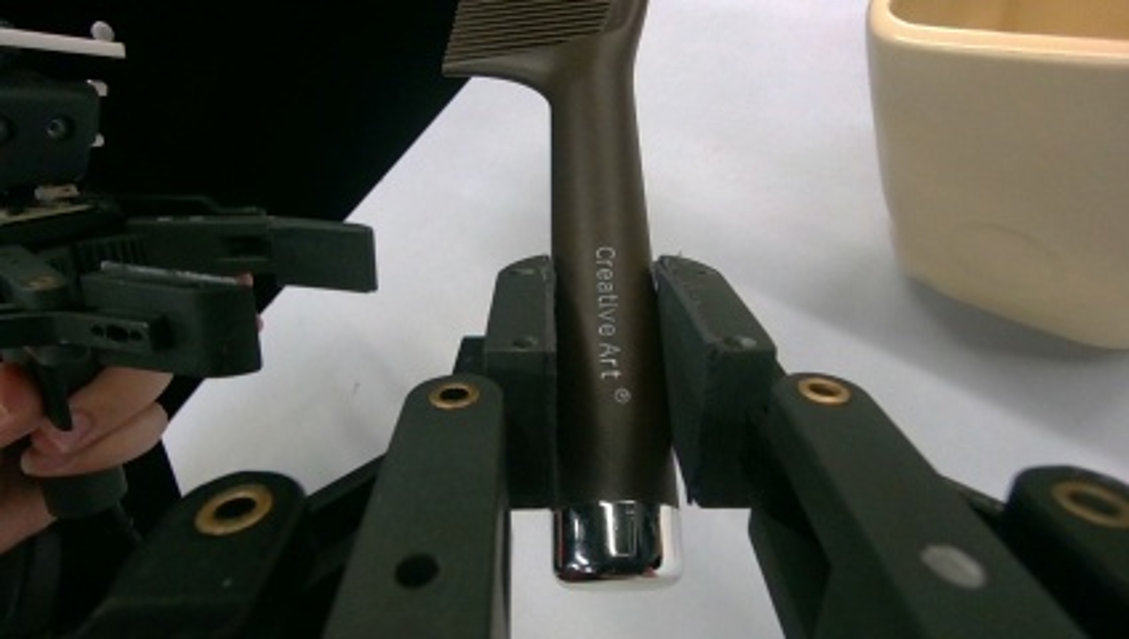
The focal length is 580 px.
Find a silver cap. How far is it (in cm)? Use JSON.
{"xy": [616, 541], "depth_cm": 7.8}
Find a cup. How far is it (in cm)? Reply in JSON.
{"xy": [997, 73], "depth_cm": 11.7}
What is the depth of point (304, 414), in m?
0.351
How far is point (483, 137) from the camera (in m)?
0.407
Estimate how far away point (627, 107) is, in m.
0.110
